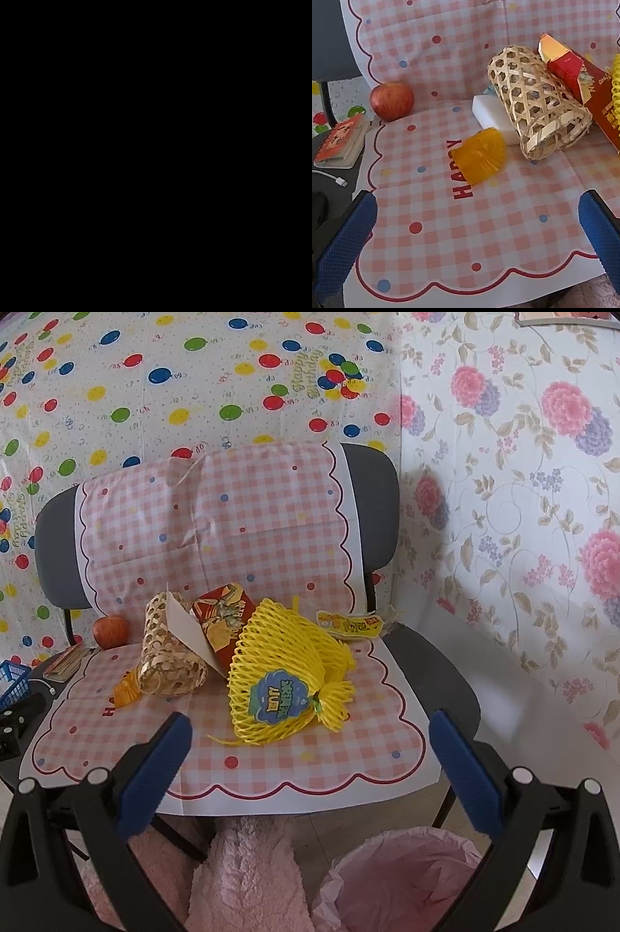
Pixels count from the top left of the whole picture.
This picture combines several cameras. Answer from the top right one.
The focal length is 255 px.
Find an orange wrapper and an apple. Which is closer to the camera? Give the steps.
Orange wrapper: at (480, 150), depth ≈ 31.6 cm
Apple: at (392, 101), depth ≈ 42.6 cm
Depths: 31.6 < 42.6
Closer to the camera: orange wrapper
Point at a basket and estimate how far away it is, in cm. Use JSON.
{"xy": [538, 108], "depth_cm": 27.4}
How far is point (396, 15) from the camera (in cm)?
39.1
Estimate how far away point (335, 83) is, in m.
0.571
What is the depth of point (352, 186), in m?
0.322
